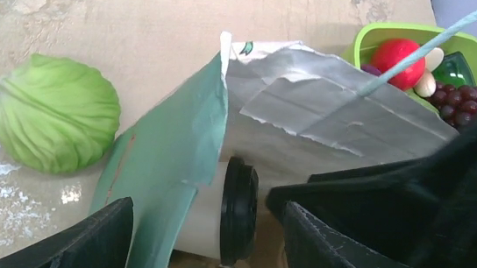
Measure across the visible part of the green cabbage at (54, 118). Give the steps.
True size ≈ 9.3 cm
Endpoints: (46, 171), (64, 58)
Apparent size = √((64 - 46)² + (171 - 58)²) = 114 px
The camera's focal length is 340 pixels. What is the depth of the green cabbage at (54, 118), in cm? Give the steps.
Distance = focal length × true size / apparent size = 340 × 9.3 / 114 = 27.7 cm
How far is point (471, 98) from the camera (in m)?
0.52
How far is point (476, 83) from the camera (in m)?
0.60
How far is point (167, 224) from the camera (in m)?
0.11
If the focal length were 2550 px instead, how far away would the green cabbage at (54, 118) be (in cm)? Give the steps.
Distance = focal length × true size / apparent size = 2550 × 9.3 / 114 = 208.0 cm
